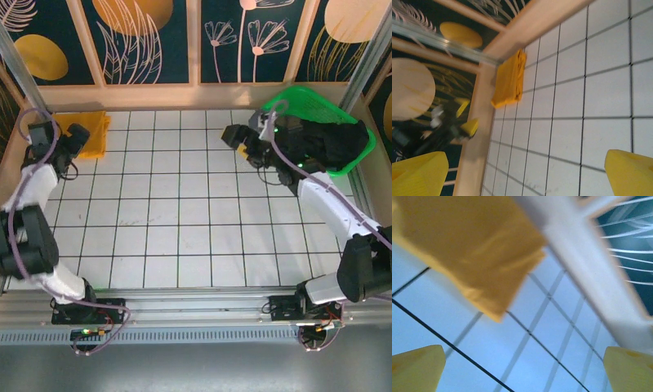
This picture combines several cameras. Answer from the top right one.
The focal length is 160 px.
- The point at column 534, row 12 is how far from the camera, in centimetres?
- I'd estimate 50.1 cm.
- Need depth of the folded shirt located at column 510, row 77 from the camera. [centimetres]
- Around 65.8 cm.
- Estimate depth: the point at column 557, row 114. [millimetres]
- Looks like 429 mm.
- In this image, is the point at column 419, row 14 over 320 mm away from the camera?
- Yes
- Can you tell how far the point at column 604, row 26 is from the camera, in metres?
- 0.365 m or so.
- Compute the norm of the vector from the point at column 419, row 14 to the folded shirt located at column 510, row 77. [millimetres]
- About 405 mm apart.
